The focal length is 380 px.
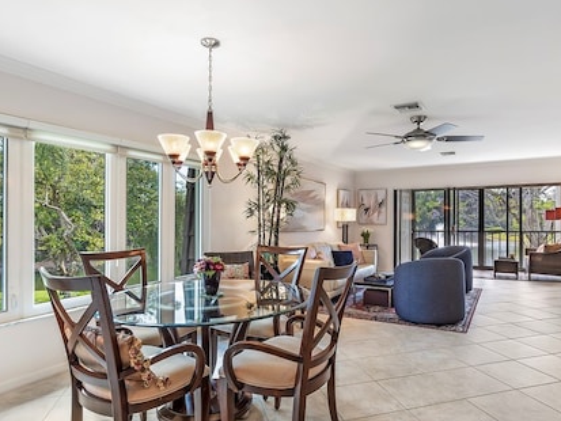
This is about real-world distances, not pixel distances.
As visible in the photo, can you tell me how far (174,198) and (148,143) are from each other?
2.31ft

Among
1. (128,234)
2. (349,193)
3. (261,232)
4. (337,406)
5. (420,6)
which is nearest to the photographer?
(420,6)

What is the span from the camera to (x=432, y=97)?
12.2 ft

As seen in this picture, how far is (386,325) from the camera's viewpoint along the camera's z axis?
14.6 feet

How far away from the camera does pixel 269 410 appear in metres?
2.52

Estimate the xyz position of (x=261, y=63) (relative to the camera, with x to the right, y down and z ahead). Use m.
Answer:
(-0.14, -1.14, 3.00)

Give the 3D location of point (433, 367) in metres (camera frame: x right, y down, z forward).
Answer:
(1.32, 1.35, 3.14)

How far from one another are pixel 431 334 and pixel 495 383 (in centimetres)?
125

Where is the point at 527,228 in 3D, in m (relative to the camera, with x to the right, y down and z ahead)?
(5.50, 0.41, 8.09)

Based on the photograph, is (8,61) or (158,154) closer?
(8,61)

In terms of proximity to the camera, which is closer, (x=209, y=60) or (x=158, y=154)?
(x=209, y=60)

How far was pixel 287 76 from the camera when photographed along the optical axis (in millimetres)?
3258

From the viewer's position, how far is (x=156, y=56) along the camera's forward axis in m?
2.92

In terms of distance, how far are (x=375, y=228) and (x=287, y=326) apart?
689 centimetres

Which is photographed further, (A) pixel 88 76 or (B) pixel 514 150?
(B) pixel 514 150

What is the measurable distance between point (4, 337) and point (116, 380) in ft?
5.99

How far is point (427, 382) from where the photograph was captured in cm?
285

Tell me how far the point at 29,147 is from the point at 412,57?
3.10 meters

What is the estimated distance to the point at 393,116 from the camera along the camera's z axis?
4373 millimetres

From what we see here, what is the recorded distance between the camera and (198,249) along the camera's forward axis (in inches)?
193

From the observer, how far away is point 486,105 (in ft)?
13.1

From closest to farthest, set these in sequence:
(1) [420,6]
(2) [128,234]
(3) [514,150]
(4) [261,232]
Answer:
(1) [420,6] < (2) [128,234] < (4) [261,232] < (3) [514,150]

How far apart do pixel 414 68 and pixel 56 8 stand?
2.48 meters
